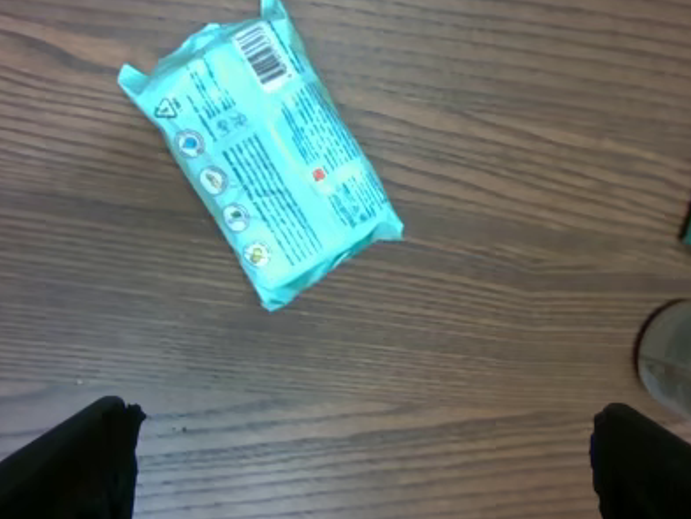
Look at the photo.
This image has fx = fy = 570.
> Poking the packet seen at x=232, y=99 so it moves away from the image's vertical centre line: left or right side?
right
> For someone behind the camera facing the same way, is the packet seen at x=232, y=99 on their right-hand side?
no
